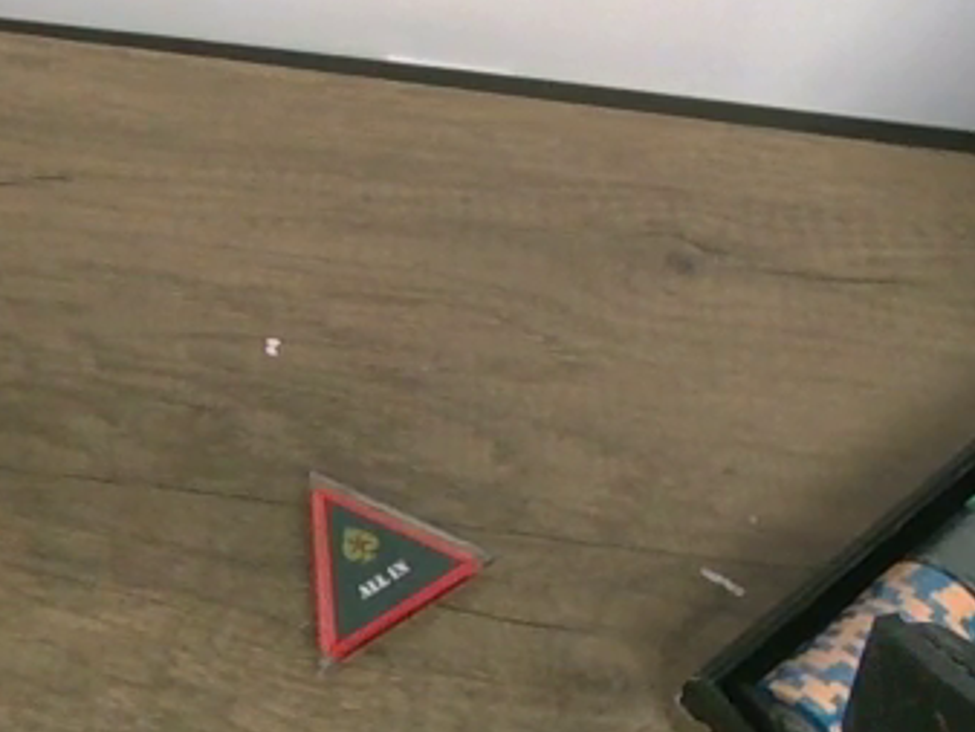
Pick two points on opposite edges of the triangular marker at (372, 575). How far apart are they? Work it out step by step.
True size: about 5.5 cm
Opposite edges: (334, 660), (401, 513)
Apparent size = sqrt((401 - 334)^2 + (660 - 513)^2) = 162 px
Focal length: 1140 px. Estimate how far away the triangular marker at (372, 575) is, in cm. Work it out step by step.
Distance = focal length * true size / apparent size = 1140 * 5.5 / 162 = 38.7 cm
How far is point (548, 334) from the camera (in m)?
0.451
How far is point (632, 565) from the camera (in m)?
0.389
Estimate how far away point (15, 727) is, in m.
0.346
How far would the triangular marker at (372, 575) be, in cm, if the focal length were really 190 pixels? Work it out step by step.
Distance = focal length * true size / apparent size = 190 * 5.5 / 162 = 6.5 cm
